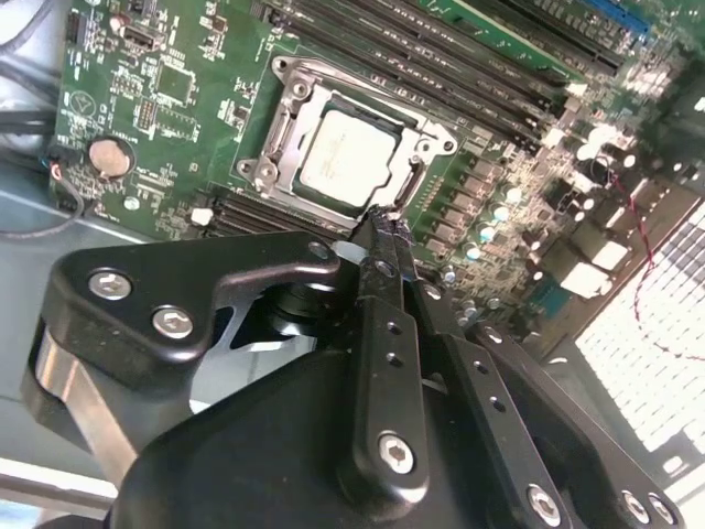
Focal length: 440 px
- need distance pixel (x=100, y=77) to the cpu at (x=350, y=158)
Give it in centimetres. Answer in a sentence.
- Between pixel (x=100, y=77) and the cpu at (x=350, y=158), the distance is 12.8 centimetres.
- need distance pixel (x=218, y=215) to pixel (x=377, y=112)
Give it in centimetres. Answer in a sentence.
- Between pixel (x=218, y=215) and pixel (x=377, y=112), the distance is 10.3 centimetres.
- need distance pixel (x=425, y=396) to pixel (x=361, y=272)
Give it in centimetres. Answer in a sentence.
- Between pixel (x=425, y=396) and pixel (x=361, y=272), the distance is 4.1 centimetres.
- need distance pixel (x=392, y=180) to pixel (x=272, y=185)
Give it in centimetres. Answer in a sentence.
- Between pixel (x=392, y=180) and pixel (x=272, y=185), the distance is 6.5 centimetres.
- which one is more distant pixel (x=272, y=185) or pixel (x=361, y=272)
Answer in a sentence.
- Of pixel (x=272, y=185) and pixel (x=361, y=272), the one farther from the camera is pixel (x=272, y=185).
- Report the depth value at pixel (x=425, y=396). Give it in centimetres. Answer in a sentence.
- The depth of pixel (x=425, y=396) is 8.6 centimetres.
